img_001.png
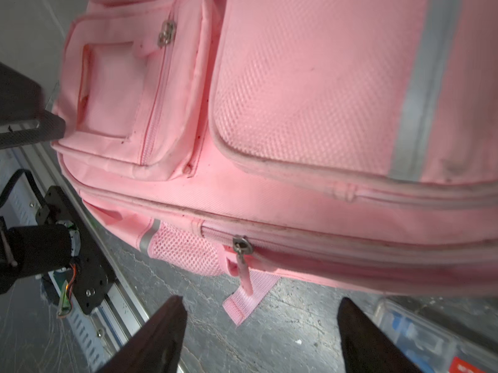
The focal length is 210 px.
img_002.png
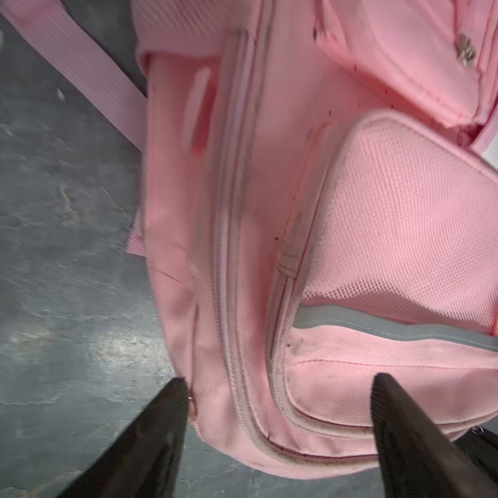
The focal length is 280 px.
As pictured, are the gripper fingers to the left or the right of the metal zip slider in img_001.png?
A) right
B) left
A
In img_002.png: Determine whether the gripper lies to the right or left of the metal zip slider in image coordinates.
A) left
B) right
A
